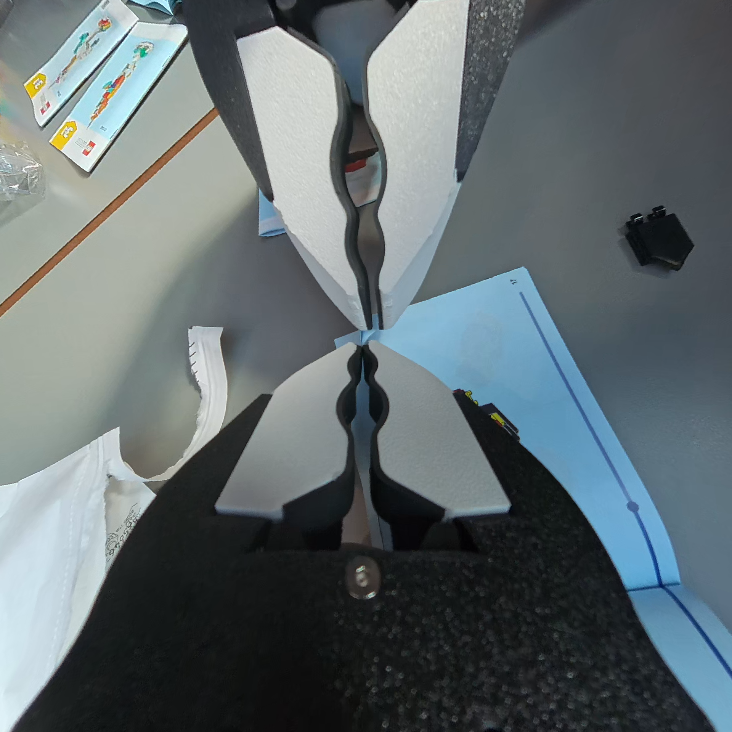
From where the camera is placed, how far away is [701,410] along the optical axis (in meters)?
0.114

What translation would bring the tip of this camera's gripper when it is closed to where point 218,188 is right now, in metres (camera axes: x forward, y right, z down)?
(0.096, -0.115, -0.129)

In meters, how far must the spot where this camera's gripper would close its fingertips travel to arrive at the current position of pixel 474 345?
0.053

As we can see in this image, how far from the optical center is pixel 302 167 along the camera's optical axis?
0.320ft

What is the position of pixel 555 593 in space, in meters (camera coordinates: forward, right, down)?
(0.051, 0.031, 0.038)

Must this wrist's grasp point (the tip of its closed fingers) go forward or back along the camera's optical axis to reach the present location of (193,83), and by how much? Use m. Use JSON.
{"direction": "forward", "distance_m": 0.144}

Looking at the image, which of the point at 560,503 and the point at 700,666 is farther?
the point at 700,666

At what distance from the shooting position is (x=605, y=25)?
0.541 feet

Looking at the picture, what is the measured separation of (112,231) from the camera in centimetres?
27.3

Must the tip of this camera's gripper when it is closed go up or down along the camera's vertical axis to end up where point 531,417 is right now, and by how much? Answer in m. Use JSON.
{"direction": "down", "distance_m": 0.032}

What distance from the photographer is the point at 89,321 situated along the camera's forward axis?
0.253 meters

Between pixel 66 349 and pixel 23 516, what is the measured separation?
156 millimetres

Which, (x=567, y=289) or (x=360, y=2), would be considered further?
(x=567, y=289)

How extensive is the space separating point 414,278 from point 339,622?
0.329 ft

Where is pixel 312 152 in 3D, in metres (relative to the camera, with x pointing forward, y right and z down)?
(0.096, -0.017, -0.067)

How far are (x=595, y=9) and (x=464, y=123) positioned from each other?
7.05 inches

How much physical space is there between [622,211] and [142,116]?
415 millimetres

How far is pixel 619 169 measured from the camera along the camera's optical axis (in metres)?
0.145

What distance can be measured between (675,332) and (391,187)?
0.126 meters

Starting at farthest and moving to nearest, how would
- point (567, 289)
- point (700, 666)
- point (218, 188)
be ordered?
point (218, 188), point (567, 289), point (700, 666)

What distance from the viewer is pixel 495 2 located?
3.05 inches

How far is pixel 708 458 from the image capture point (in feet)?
0.361

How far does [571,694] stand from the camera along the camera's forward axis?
39 millimetres

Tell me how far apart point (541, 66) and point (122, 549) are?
0.273m

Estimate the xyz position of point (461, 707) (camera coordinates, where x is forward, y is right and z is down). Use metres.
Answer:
(0.038, 0.012, 0.042)

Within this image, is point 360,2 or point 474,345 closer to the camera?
point 360,2

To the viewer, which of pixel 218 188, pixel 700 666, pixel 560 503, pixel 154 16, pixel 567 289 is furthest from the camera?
pixel 154 16
